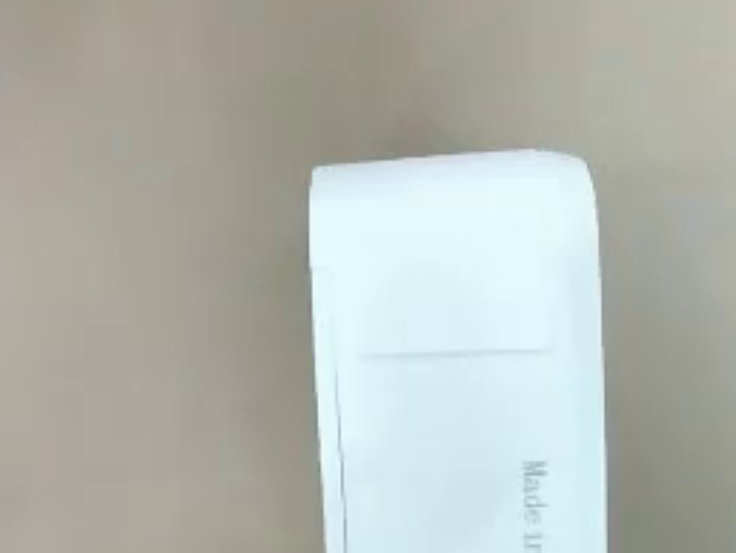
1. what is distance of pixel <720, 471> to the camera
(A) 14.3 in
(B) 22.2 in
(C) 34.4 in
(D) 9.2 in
D
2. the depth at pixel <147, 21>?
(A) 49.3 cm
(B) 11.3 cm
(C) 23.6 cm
C
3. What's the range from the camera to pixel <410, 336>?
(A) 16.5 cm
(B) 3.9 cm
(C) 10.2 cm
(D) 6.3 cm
A
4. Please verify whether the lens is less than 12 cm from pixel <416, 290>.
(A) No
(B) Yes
A
